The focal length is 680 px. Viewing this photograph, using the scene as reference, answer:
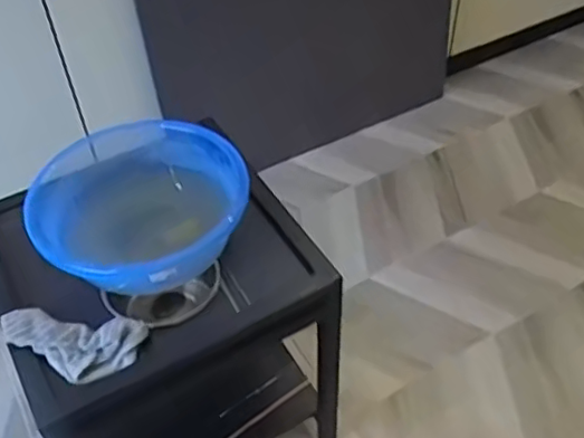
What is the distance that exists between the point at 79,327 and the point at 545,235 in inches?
43.62

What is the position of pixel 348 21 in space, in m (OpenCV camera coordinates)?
(0.165, -0.569, 1.946)

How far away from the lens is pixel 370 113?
2134mm

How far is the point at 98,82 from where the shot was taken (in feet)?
5.070

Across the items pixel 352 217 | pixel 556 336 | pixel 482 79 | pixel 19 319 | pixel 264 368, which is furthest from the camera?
pixel 482 79

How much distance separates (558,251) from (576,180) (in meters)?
0.319

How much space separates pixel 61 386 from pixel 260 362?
50.7 centimetres

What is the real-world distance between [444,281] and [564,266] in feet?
0.906

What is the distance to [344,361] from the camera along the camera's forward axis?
1444 mm

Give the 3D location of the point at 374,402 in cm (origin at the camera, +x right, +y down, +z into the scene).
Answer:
(17.5, 38.9, 142.9)

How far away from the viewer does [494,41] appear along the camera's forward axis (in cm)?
198.0

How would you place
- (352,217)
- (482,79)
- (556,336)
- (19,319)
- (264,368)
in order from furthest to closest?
(482,79) → (352,217) → (556,336) → (264,368) → (19,319)

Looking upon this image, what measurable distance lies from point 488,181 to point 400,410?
63.0 centimetres

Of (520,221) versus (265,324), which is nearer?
(265,324)

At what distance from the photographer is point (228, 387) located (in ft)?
4.342

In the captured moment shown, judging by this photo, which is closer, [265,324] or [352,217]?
[265,324]

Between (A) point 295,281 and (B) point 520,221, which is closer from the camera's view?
(A) point 295,281

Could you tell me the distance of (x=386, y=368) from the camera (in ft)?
4.710

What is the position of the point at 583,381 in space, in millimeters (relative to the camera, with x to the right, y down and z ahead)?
(636, 355, 1457)

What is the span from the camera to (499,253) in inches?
64.08

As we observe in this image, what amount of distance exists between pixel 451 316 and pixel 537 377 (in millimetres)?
224

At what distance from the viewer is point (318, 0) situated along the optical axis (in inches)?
74.95

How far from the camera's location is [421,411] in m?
1.413
